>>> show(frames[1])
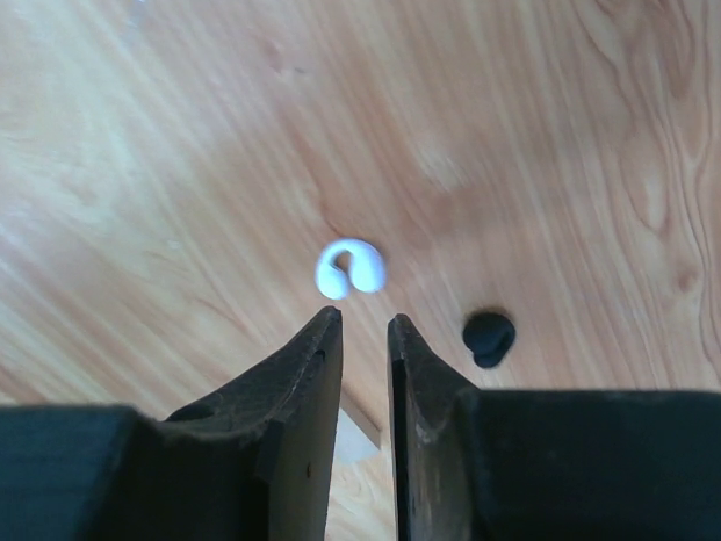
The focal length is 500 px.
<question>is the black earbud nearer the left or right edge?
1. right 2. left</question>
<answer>1.</answer>
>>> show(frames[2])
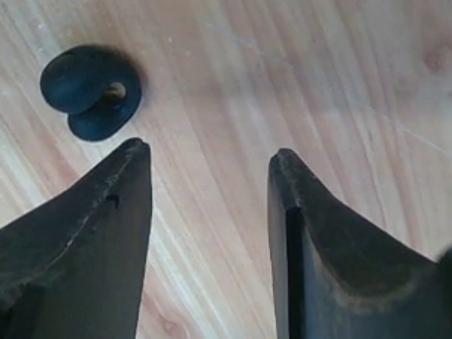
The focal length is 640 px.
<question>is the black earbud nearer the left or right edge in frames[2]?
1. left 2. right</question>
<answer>1.</answer>
